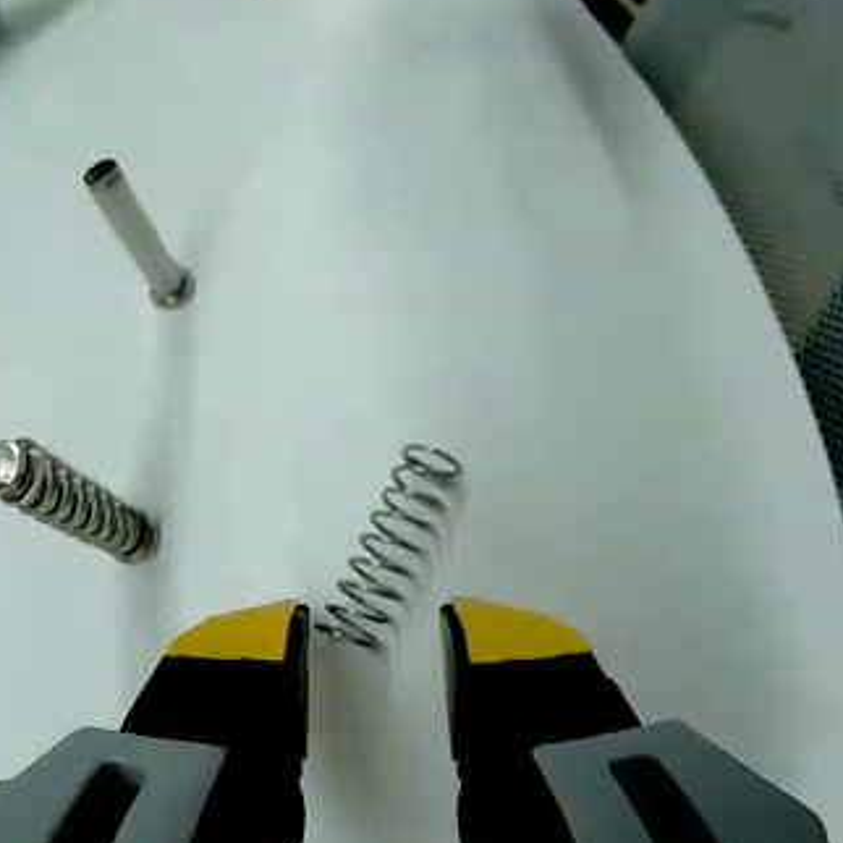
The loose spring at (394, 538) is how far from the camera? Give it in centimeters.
About 13.5 cm
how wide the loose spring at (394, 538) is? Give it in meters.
About 0.019 m
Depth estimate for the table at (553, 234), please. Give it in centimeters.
About 18.0 cm
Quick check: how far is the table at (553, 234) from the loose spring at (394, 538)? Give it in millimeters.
About 114 mm
